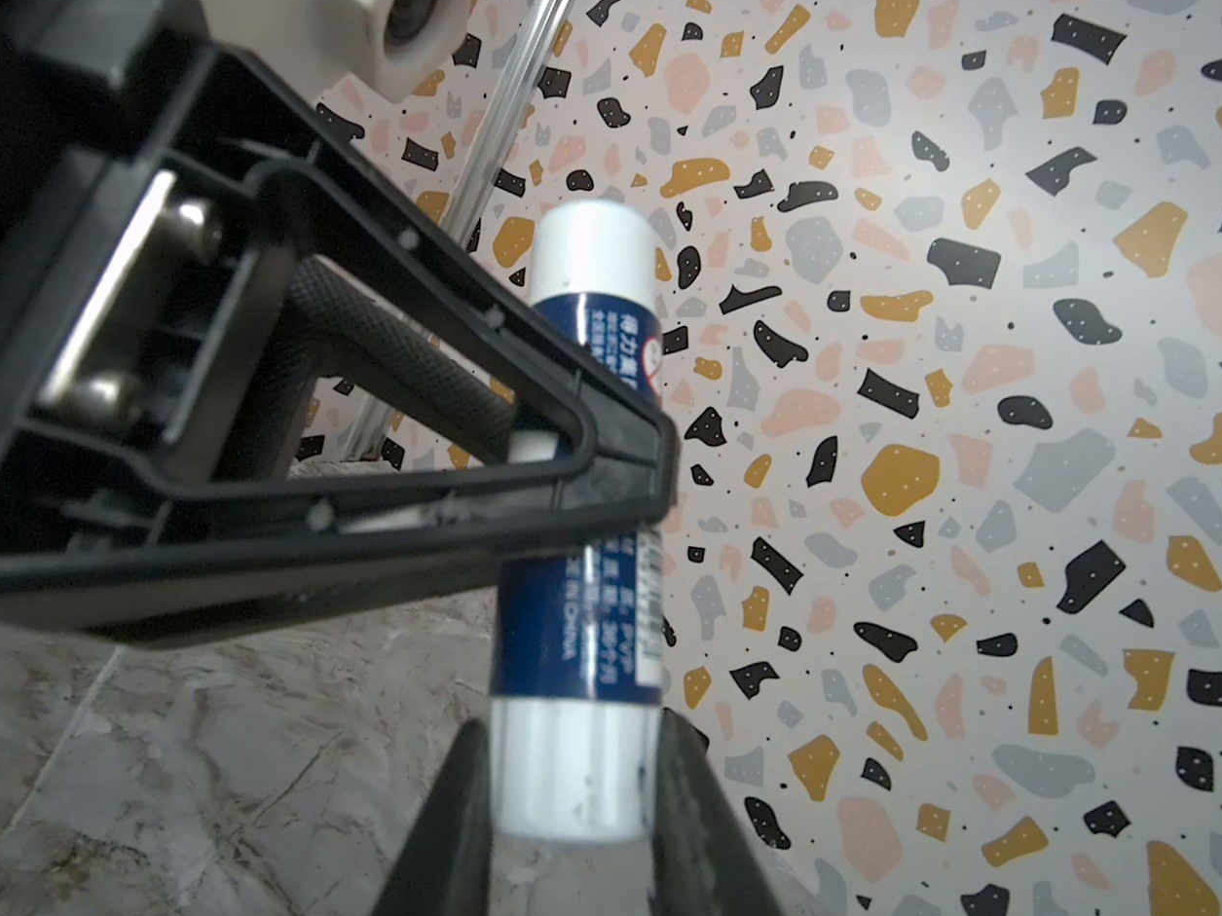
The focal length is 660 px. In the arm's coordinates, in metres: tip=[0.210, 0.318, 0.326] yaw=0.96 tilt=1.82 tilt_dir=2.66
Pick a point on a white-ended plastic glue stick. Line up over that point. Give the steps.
White-ended plastic glue stick: at (578, 672)
Spot straight below the gripper: (565, 751)
Error right in the image ≈ -0.005 m
Error up in the image ≈ -0.006 m (measured parallel to the ground, though from here the point appears above the landing spot)
Image right, in the arm's axes = (cos(yaw), sin(yaw)) = (cos(0.96), sin(0.96)) = (0.574, 0.819)
Image up, in the arm's axes = (-sin(yaw), cos(yaw)) = (-0.819, 0.574)
Move = error right × image right + error up × image up = -0.005 × (0.574, 0.819) + (-0.006) × (-0.819, 0.574) = (0.002, -0.008) m
Target = tip + move = (0.210, 0.318) + (0.002, -0.008) = (0.212, 0.310) m
Length of the move = √(0.002² + (-0.008)²) = 0.008 m
Already lined up (within 0.02 m)? 0.008 < 0.02, so yes
